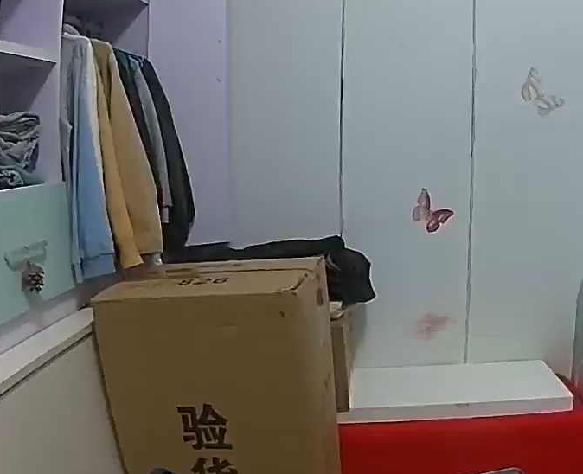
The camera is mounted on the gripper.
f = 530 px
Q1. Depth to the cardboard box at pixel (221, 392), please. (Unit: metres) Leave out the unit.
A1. 1.001

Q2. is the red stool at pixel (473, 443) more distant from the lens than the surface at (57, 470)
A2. yes

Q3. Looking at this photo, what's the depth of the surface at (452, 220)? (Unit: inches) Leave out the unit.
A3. 63.5

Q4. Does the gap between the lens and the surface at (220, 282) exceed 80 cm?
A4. yes

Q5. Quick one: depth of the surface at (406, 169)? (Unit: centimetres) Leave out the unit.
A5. 161.6

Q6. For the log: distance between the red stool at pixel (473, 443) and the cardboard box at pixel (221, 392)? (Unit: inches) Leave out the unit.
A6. 29.4

